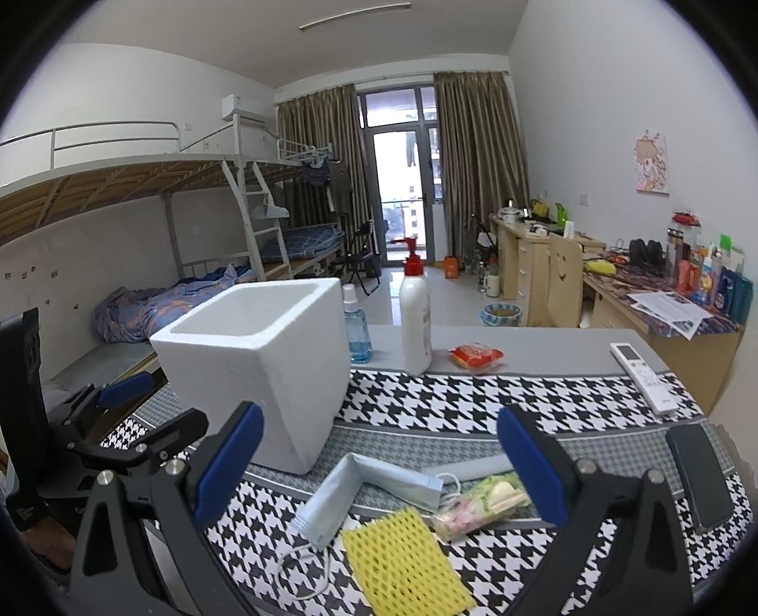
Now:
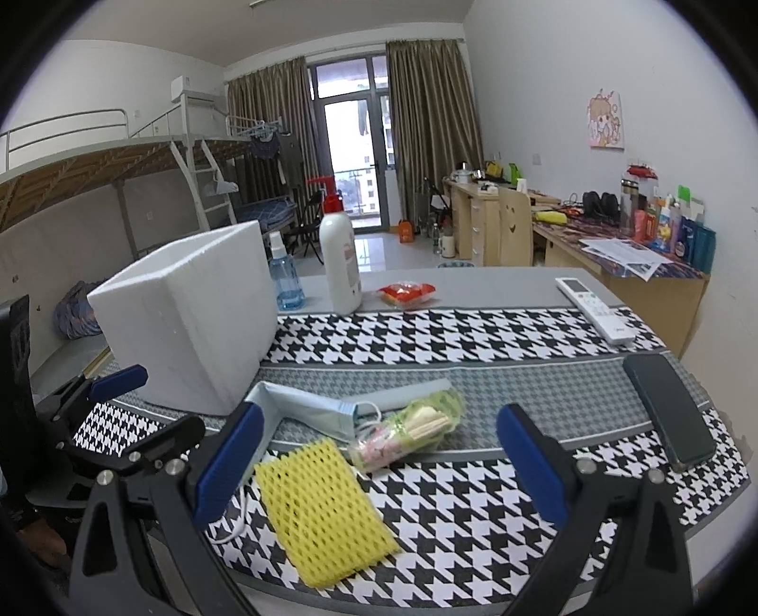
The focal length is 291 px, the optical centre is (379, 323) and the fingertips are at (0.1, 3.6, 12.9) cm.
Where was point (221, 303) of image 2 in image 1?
[307, 369]
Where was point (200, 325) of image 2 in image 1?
[289, 394]
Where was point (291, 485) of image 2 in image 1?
[379, 551]
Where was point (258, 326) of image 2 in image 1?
[335, 386]
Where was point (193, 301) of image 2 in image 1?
[282, 370]
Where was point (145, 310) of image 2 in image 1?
[229, 373]
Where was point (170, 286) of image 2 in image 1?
[263, 359]
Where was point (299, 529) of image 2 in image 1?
[387, 590]
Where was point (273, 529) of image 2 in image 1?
[358, 588]
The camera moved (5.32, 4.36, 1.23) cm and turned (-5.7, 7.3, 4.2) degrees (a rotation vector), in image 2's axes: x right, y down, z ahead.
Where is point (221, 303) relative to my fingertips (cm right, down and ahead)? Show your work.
Same point in image 1: (307, 369)
Lens distortion: too large to triangulate
Estimated depth ≈ 24.8 cm
Right of the camera ≈ -15.0 cm
Down from the camera ≈ -2.0 cm
Offset = (right, down, depth) - fingertips = (-15.0, -2.0, 24.8) - (0.1, 3.6, 12.9) = (-15.1, -5.6, 11.9) cm
Between the fingers? no
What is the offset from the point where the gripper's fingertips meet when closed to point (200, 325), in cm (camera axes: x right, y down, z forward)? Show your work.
Same point in image 1: (289, 394)
Lens distortion: too large to triangulate
Estimated depth ≈ 21.5 cm
Right of the camera ≈ -15.3 cm
Down from the camera ≈ 0.1 cm
Offset = (right, down, depth) - fingertips = (-15.3, 0.1, 21.5) - (0.1, 3.6, 12.9) = (-15.4, -3.5, 8.6) cm
Between the fingers? no
